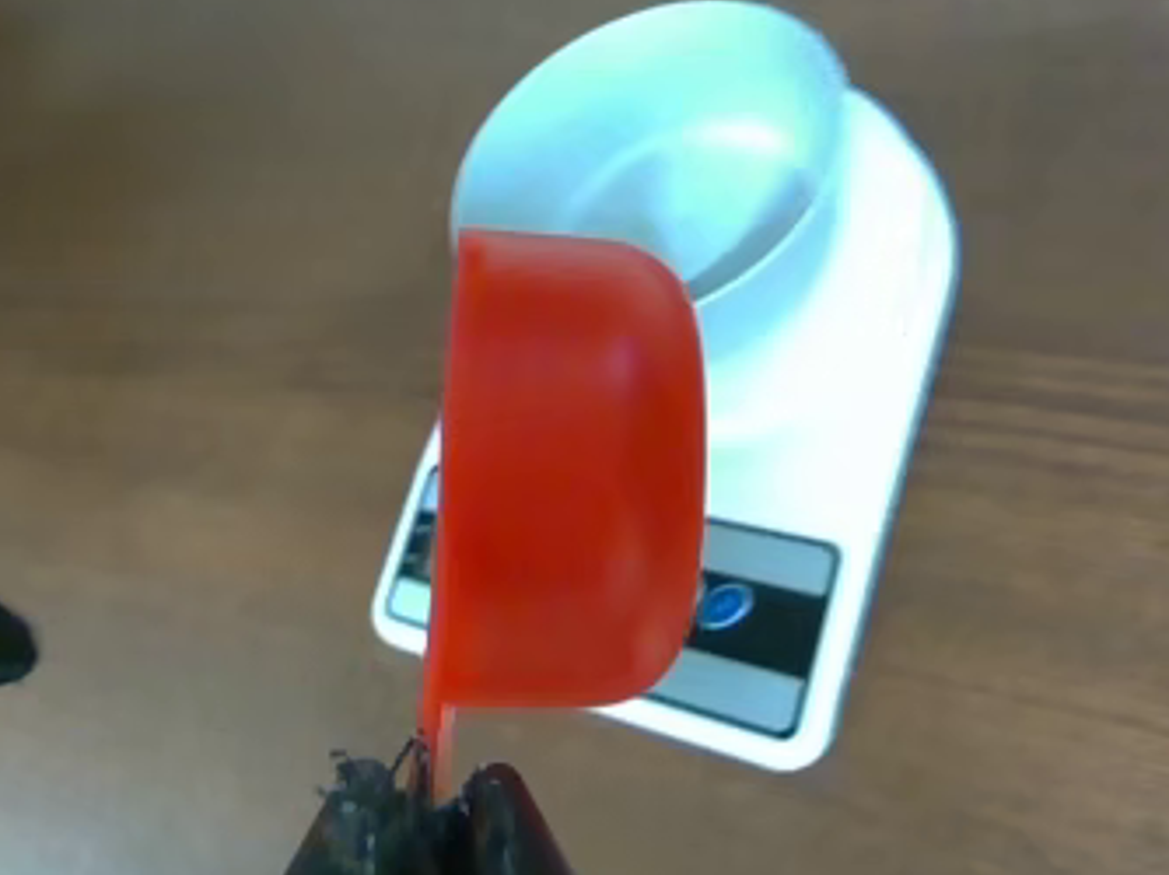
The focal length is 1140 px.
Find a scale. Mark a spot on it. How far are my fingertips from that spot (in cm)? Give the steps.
Where the fingertips would meet: at (446, 822), depth ~ 9.5 cm
Scale: at (687, 141), depth ~ 38.1 cm
Forward = object depth - fingertip depth = 38.1 - 9.5 = 28.6 cm
Right of the fingertips ~ 8.0 cm
Down from the fingertips ~ -12.3 cm
Total distance = sqrt(forward**2 + right**2 + down**2) = sqrt(28.6**2 + 8.0**2 + (-12.3)**2) = 32.1 cm
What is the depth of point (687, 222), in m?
0.37
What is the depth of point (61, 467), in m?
0.52
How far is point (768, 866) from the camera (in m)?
0.30
